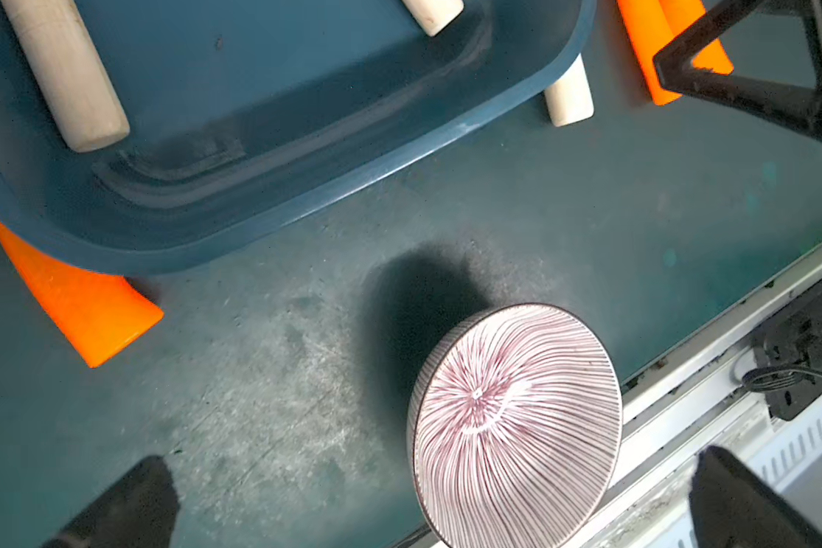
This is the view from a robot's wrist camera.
(1) I'm aiming for the striped bowl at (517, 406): left or right from here?
Solution: right
(2) Along the gripper's axis, how far is the orange-handled sickle at (94, 307) ahead of the jaws?
Solution: 100 mm
(3) Work out how the tool tip must move in its own frame to touch the dark blue storage box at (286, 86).
Solution: 63 mm left, then 32 mm up, then 178 mm forward
(4) Lateral offset, tool tip to the orange-handled sickle at (94, 307)?
Solution: 129 mm left
(5) How much approach distance remains between the fingertips and the striped bowl?
Solution: 139 mm
